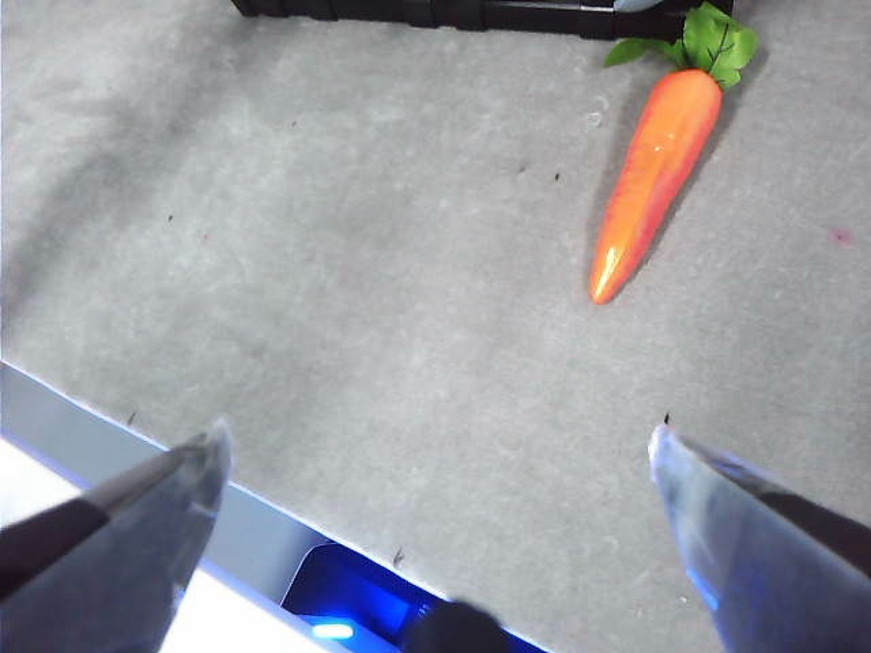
Measure how far the carrot at column 678, row 119 is from the gripper's fingertips.
(A) 278 mm
(B) 512 mm
(C) 946 mm
Answer: A
